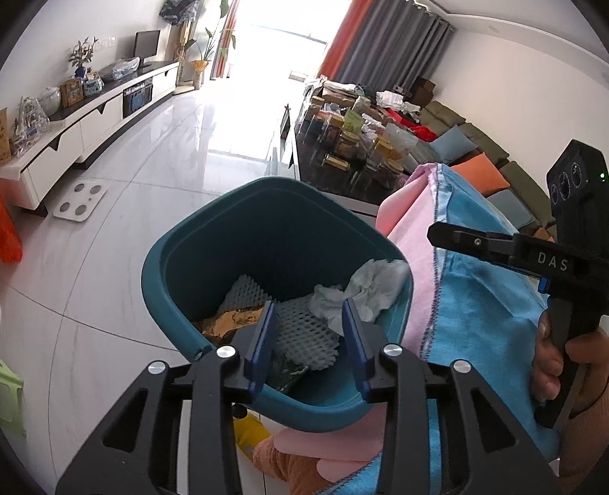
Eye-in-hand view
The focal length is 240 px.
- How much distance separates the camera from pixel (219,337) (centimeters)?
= 21.7
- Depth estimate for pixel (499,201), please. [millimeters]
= 1329
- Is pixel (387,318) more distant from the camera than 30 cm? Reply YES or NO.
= NO
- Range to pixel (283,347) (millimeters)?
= 227
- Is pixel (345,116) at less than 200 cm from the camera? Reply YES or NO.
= YES
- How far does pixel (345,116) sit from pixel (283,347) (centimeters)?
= 113.2
